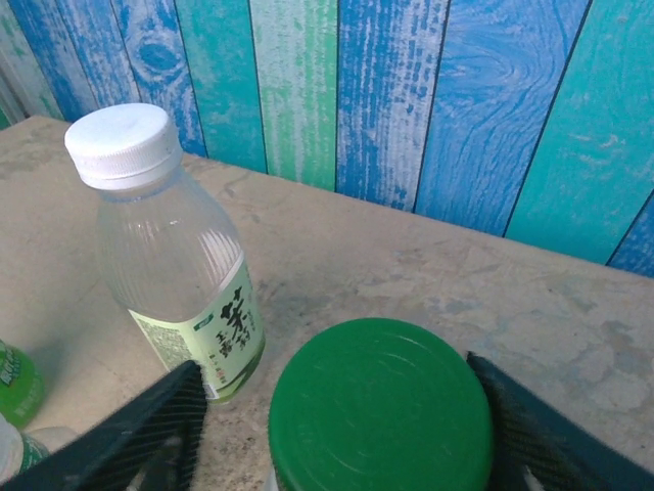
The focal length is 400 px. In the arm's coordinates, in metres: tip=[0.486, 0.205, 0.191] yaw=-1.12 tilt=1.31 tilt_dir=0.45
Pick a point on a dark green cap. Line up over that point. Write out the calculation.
Dark green cap: at (380, 404)
Going straight down, the gripper lands at: (333, 379)
Gap right in the picture ~ 0.009 m
Gap up in the picture ~ -0.014 m
Picture right, in the arm's axes = (cos(yaw), sin(yaw)) = (cos(-1.12), sin(-1.12)) = (0.436, -0.900)
Picture up, in the arm's axes = (-sin(yaw), cos(yaw)) = (0.900, 0.436)
Move = gap right * picture right + gap up * picture up = 0.009 * (0.436, -0.900) + (-0.014) * (0.900, 0.436) = (-0.009, -0.014) m
Target = tip + move = (0.486, 0.205) + (-0.009, -0.014) = (0.477, 0.191) m
Length of the move = sqrt((-0.009)**2 + (-0.014)**2) = 0.017 m
Lined up before moving (within 0.02 m)? 0.017 < 0.02, so yes
